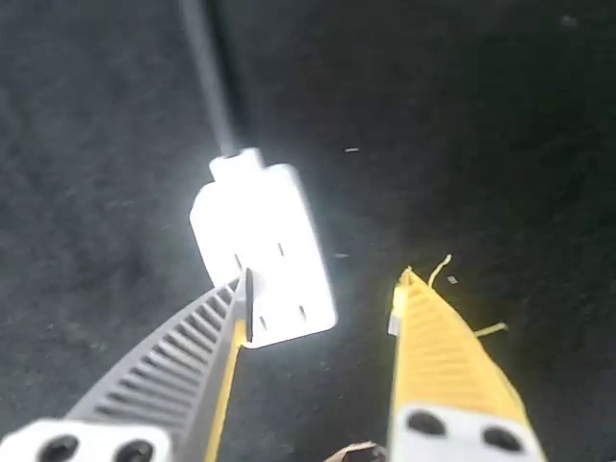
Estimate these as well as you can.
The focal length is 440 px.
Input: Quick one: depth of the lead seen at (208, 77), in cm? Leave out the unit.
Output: 11.2
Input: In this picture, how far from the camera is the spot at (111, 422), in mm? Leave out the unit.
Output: 75
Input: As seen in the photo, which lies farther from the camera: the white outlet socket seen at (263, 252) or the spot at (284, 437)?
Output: spot at (284, 437)
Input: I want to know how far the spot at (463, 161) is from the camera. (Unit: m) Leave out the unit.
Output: 0.132
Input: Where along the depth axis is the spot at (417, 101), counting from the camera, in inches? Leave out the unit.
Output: 4.8
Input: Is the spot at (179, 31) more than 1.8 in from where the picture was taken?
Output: Yes
